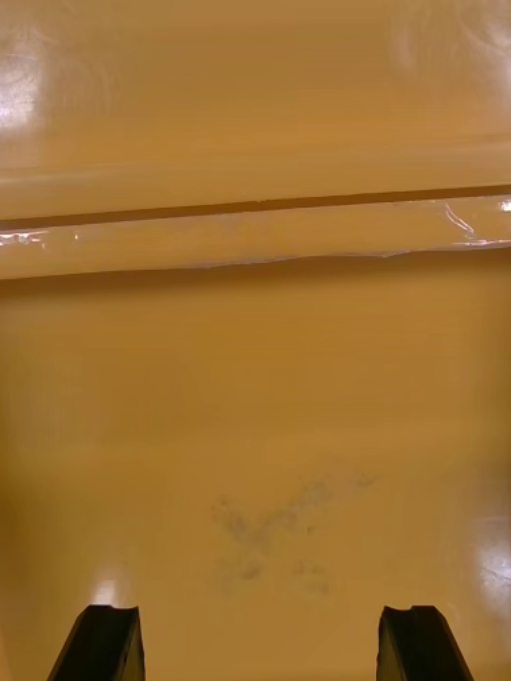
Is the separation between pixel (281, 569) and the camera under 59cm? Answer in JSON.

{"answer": true}

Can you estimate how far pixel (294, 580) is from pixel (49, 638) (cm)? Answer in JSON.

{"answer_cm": 13.6}

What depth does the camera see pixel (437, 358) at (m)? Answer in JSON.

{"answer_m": 0.244}

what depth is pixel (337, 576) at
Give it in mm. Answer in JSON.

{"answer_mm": 268}

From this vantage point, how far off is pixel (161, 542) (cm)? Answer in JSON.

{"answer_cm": 26.4}

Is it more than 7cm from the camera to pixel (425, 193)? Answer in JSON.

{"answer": true}

